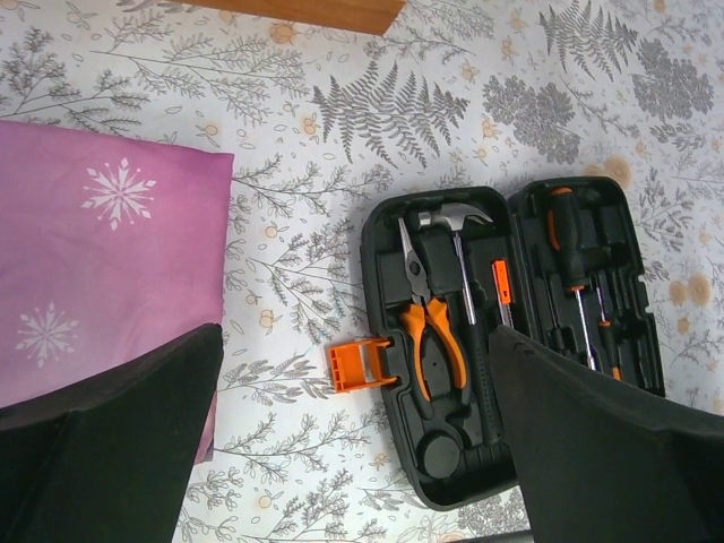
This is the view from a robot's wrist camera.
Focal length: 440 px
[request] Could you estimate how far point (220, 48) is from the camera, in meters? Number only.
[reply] 0.344
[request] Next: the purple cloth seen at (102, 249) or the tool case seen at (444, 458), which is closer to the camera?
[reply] purple cloth
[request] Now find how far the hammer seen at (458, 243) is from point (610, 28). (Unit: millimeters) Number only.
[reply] 366
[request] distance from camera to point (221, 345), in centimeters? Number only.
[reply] 14.8
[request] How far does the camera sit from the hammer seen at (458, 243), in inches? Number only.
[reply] 15.0
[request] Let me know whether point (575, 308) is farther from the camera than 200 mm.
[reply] yep
